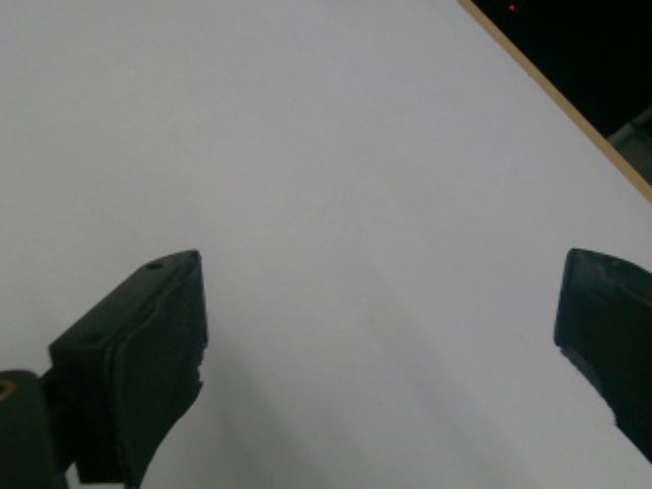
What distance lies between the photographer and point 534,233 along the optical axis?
0.823 ft

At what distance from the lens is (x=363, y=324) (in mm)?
166

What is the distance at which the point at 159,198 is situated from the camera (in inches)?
6.26

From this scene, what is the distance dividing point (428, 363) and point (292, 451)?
0.064 m

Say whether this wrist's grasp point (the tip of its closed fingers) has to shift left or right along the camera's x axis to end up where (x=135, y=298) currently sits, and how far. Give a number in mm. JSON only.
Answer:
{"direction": "left", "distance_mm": 44}

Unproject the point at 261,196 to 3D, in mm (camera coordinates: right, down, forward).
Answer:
(-26, -19, 179)

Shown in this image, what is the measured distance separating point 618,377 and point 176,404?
3.12 inches

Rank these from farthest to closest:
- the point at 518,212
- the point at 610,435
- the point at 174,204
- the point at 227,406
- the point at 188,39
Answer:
the point at 518,212, the point at 188,39, the point at 610,435, the point at 174,204, the point at 227,406

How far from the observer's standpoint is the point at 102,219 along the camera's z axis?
0.479 ft

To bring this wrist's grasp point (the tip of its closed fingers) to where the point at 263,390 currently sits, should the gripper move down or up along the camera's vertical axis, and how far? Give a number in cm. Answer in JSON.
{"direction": "down", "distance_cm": 3.8}

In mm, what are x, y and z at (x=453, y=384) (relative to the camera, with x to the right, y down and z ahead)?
(49, 54, 168)

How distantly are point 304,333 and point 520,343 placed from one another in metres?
0.105

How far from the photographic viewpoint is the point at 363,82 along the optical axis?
26.1 centimetres

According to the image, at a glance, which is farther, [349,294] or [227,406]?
[349,294]

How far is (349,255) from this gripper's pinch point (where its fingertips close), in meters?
0.070

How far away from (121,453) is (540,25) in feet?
6.290

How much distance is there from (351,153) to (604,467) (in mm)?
176

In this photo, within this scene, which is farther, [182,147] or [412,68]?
[412,68]

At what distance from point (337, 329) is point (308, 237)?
0.039 meters

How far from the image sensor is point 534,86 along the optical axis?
1.252 ft

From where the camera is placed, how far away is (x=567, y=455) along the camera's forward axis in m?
0.172

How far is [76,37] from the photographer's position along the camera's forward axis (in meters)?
0.184

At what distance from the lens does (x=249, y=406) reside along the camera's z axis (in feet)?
0.435

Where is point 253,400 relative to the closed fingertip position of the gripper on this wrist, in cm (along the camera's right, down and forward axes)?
(-3.5, 4.0, 2.2)

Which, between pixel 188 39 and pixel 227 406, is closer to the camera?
pixel 227 406

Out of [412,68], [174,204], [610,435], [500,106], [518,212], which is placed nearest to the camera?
[174,204]

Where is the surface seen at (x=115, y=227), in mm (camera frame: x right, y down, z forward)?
(-68, -6, 146)
